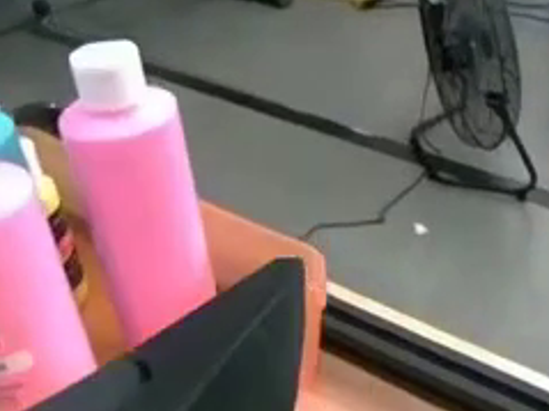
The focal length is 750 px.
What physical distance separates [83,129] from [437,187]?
5.589 feet

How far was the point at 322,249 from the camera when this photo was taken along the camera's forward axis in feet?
5.93

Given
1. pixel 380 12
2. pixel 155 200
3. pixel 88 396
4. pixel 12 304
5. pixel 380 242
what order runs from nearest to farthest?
pixel 88 396
pixel 12 304
pixel 155 200
pixel 380 242
pixel 380 12

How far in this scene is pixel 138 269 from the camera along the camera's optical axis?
1.202ft

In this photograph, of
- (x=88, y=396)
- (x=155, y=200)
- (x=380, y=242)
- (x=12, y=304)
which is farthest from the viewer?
(x=380, y=242)

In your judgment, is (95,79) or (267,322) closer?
(267,322)

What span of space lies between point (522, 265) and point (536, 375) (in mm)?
1390

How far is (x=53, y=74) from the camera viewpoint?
2.75 meters

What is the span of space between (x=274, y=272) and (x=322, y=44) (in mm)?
2732

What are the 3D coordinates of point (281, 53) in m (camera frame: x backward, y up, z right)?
(-2.733, 0.555, 0.033)

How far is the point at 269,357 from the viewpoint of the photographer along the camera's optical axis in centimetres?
8.8

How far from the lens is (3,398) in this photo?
321 mm

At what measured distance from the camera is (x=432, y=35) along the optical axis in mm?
1889

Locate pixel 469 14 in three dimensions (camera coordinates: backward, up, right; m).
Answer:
(-1.783, 0.477, 0.487)

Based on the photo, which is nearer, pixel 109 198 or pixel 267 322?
pixel 267 322

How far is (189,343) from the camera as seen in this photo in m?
0.08

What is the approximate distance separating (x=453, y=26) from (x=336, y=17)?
4.016 feet

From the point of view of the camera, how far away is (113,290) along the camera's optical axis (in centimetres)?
38.2

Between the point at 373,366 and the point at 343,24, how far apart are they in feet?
8.74

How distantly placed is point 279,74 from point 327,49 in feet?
0.81

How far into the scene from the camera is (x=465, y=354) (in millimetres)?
359

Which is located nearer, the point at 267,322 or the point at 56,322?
the point at 267,322

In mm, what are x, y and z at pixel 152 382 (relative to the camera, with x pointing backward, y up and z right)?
(-71, -16, -10)
